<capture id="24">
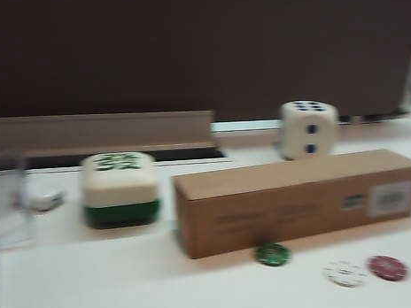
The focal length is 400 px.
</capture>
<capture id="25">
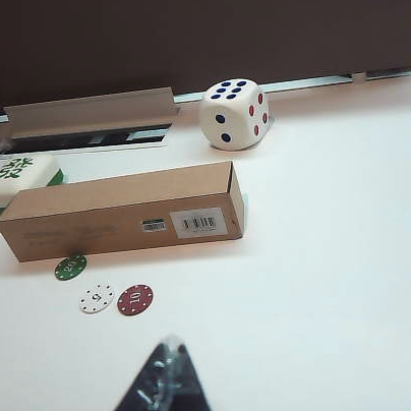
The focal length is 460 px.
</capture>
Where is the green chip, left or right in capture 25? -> left
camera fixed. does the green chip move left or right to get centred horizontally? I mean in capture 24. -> left
